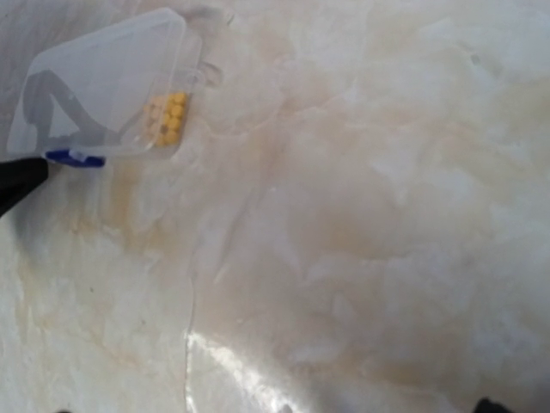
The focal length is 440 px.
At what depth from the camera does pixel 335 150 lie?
14.4 cm

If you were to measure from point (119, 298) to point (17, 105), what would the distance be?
17.3cm

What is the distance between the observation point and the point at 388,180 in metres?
0.13

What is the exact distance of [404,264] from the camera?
123mm

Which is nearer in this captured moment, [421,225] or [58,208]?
[421,225]

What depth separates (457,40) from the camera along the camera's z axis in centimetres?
12.9

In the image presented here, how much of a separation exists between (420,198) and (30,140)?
0.735ft

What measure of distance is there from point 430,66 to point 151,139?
0.12 m

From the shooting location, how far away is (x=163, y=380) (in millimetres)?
160

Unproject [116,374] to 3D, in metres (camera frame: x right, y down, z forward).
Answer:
(-0.066, 0.071, 0.174)

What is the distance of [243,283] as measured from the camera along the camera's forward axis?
0.15 metres

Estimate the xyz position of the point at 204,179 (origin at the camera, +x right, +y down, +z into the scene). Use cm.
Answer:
(-2.6, -1.1, 17.1)

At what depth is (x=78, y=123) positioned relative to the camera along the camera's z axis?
0.21m

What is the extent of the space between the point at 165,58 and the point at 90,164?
6.5 cm

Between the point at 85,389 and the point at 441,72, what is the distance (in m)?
0.19

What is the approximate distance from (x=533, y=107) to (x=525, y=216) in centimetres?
3.2

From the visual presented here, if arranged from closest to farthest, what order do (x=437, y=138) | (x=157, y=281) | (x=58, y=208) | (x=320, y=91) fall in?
1. (x=437, y=138)
2. (x=320, y=91)
3. (x=157, y=281)
4. (x=58, y=208)

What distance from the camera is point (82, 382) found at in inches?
7.26

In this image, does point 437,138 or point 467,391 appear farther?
point 437,138

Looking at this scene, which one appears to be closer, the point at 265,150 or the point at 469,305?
the point at 469,305

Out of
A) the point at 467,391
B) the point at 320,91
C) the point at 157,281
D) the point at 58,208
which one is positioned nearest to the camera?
the point at 467,391

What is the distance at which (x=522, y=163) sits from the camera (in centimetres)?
11.2

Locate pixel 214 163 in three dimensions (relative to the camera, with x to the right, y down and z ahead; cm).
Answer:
(-2.2, -1.7, 17.1)
